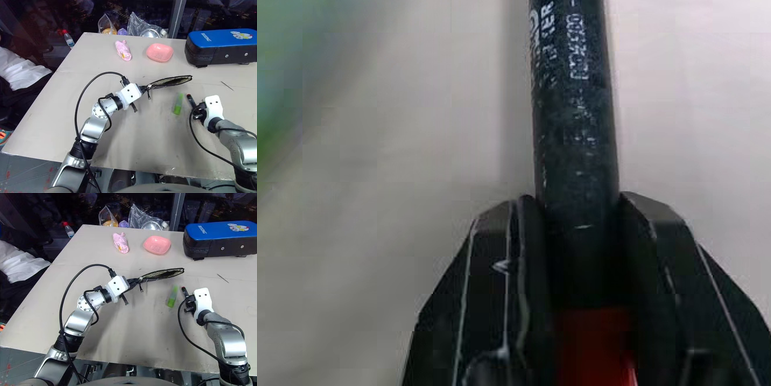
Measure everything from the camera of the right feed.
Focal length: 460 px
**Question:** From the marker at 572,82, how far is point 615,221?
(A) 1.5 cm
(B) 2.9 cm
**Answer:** (B) 2.9 cm

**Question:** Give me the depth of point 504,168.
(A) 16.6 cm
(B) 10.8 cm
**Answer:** (B) 10.8 cm

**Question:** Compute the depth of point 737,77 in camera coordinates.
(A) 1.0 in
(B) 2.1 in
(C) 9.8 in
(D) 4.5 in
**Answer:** (D) 4.5 in

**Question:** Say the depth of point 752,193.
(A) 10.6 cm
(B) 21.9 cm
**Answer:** (A) 10.6 cm

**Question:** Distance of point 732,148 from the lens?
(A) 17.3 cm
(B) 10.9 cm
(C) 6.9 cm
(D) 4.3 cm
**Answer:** (B) 10.9 cm

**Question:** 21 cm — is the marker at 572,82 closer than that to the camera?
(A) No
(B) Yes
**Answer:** (B) Yes

